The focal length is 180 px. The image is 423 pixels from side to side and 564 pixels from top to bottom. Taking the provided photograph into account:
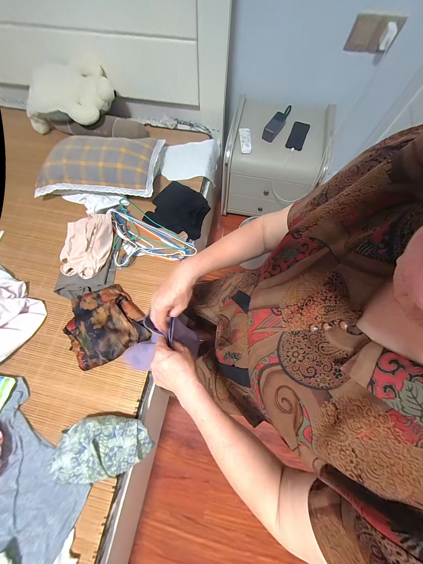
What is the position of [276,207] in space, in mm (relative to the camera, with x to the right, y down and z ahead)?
(386, -445, 1089)

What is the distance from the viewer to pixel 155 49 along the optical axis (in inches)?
31.71

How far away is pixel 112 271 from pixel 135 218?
248mm

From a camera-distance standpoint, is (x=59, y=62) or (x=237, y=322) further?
(x=59, y=62)

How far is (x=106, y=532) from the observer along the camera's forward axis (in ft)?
1.67

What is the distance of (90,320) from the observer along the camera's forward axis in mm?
633

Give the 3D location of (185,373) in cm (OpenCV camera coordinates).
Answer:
(-4.7, 16.1, 32.5)

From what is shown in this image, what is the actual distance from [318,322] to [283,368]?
0.247 ft

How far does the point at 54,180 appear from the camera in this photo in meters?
0.78

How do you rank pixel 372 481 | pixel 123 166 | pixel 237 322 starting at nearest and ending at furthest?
1. pixel 372 481
2. pixel 237 322
3. pixel 123 166

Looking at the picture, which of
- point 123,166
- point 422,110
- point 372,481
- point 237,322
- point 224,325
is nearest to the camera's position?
point 372,481

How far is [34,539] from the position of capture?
47.2cm

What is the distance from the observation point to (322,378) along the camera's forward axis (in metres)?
0.21

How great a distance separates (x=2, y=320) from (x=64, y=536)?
2.125ft

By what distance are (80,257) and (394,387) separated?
85.2cm

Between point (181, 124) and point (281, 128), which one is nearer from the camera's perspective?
point (281, 128)

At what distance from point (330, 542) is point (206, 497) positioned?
3.213ft

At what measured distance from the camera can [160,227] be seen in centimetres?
78.3

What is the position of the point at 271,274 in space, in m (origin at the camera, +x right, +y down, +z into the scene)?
(0.098, -0.013, 0.298)

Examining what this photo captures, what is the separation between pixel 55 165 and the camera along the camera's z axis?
0.78 m

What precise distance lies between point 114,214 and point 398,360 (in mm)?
941

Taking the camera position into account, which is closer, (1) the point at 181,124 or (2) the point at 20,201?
(2) the point at 20,201

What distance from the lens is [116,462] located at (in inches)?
20.43
